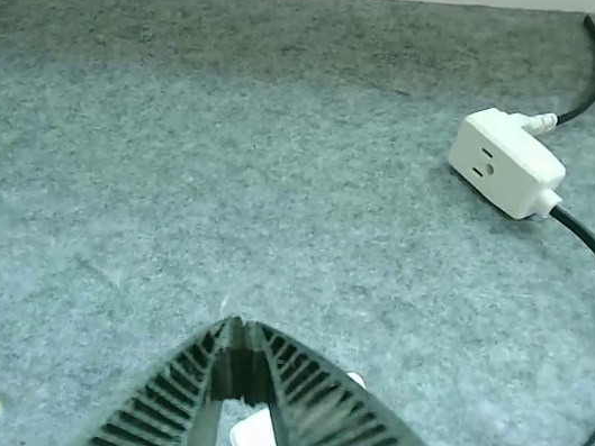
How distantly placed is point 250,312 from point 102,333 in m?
0.082

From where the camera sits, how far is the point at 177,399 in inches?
3.78

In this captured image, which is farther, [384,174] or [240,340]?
[384,174]

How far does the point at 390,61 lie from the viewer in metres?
0.452

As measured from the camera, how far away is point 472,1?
490 mm

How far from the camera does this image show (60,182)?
0.362 metres

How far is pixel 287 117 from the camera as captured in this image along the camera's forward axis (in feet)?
1.328

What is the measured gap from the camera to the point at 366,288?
0.996ft

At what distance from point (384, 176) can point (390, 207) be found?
29 mm

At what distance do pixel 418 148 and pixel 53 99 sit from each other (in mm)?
302

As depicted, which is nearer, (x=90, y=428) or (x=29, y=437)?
(x=90, y=428)

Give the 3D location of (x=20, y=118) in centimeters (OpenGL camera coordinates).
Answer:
(-22.3, 8.4, -41.1)

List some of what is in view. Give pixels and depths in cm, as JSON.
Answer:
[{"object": "outlet", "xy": [505, 163], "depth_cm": 32.5}]

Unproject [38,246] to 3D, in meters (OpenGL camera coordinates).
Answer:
(-0.165, -0.015, -0.324)

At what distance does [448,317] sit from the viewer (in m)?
0.291

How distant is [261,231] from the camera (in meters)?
0.331

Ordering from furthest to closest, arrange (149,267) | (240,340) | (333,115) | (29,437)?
(333,115) > (149,267) > (29,437) > (240,340)

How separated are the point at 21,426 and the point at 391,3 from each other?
47.5 cm
